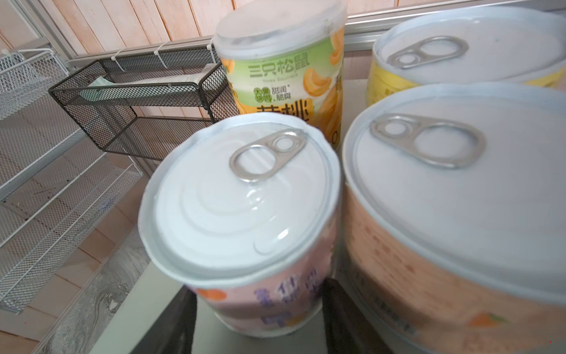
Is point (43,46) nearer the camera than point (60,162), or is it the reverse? point (43,46)
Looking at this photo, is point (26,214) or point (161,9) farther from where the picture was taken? point (26,214)
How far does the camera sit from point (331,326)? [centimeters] 9.3
